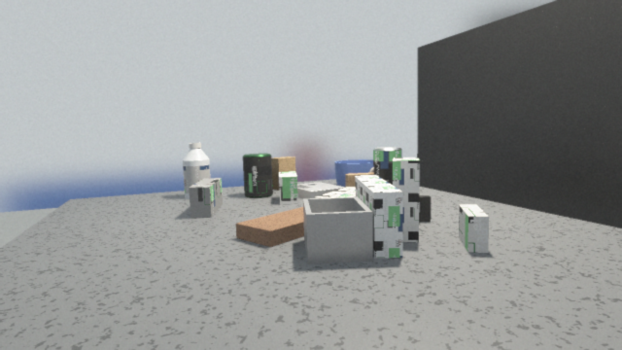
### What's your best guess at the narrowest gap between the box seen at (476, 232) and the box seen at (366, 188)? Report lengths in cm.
9.1

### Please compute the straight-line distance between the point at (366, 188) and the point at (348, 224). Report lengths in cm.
8.1

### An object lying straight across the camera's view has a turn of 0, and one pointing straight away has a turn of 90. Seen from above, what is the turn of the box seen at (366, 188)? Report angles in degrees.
89

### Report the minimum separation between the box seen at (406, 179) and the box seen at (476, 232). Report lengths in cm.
6.0

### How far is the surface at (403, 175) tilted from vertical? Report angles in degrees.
0

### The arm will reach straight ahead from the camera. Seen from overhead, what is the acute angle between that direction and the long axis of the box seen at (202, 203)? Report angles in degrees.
3

